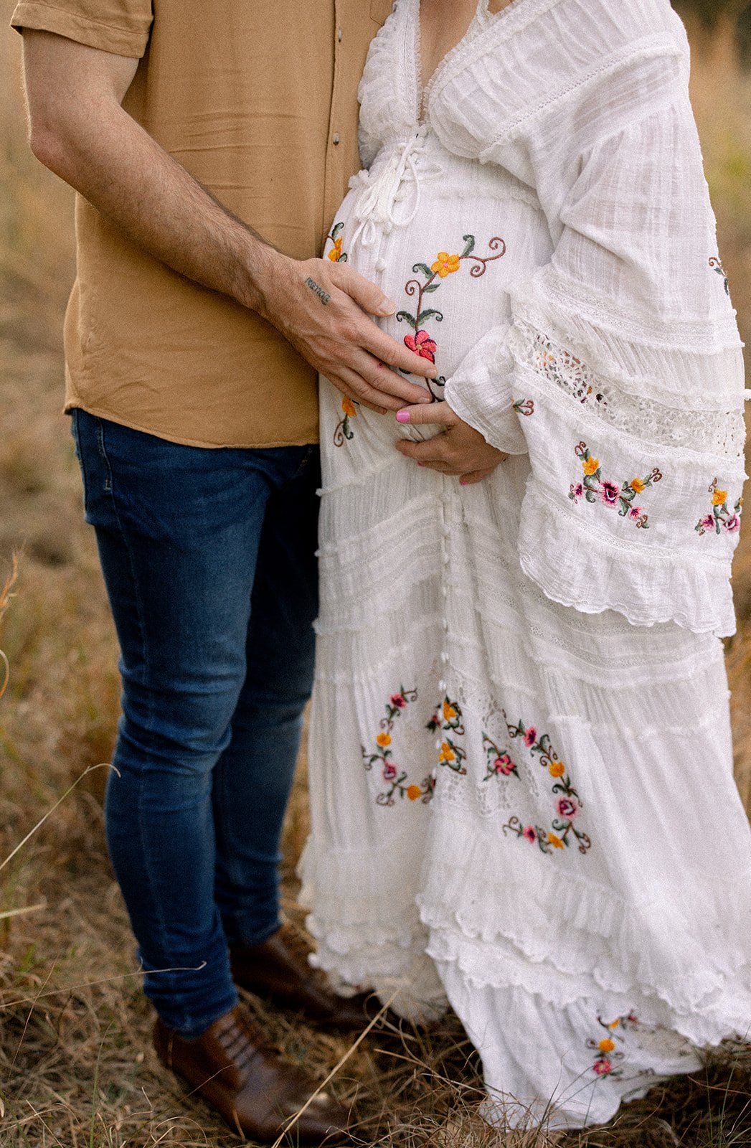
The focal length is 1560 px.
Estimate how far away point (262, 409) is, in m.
1.696
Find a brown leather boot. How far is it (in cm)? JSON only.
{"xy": [250, 1083], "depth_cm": 185.2}
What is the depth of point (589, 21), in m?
1.526
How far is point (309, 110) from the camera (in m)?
1.645
